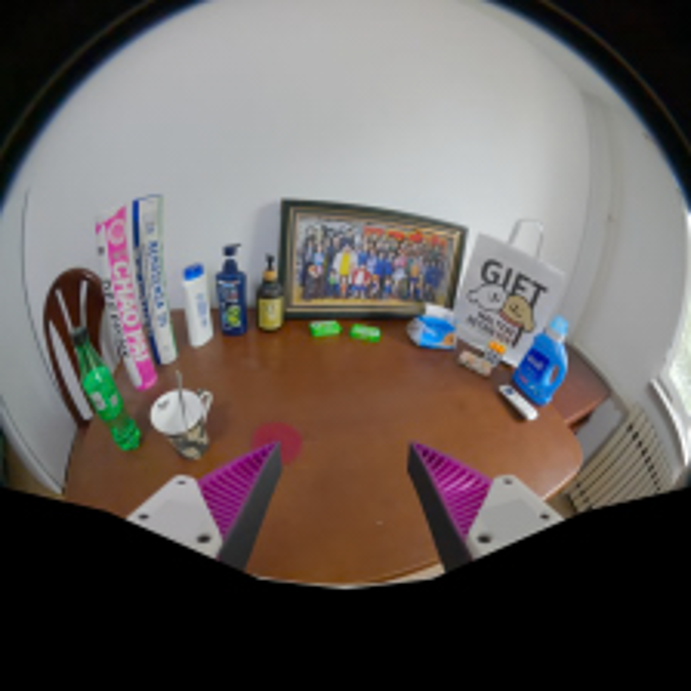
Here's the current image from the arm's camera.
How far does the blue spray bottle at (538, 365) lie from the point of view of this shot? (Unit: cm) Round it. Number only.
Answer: 61
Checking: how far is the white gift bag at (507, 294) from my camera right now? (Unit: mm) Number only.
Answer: 695
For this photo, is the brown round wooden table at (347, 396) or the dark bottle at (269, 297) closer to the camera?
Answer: brown round wooden table
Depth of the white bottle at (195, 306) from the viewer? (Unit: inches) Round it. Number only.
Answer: 23
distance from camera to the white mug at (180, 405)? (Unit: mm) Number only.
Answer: 387
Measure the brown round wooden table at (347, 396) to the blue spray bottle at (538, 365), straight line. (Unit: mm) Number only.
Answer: 536
